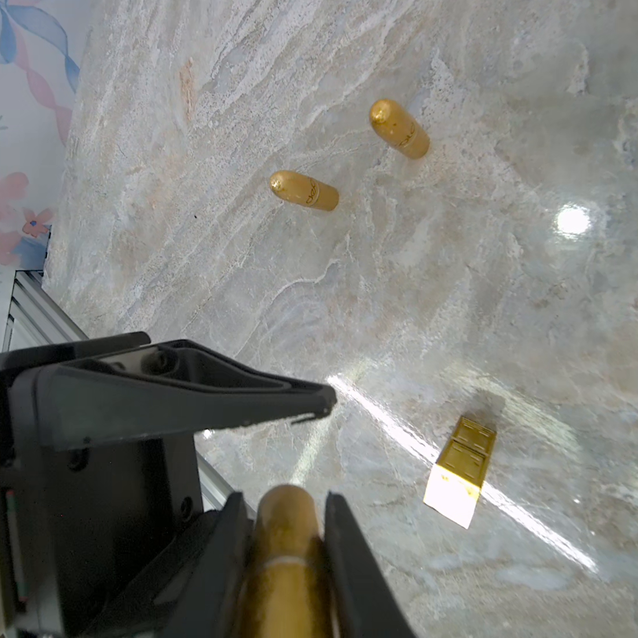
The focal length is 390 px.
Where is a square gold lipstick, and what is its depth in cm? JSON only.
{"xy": [462, 466], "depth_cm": 20.3}
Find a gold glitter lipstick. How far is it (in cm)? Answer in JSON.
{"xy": [286, 539], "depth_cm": 7.9}
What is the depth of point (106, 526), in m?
0.12
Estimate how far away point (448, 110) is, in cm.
25.5
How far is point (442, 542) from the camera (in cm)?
27.1
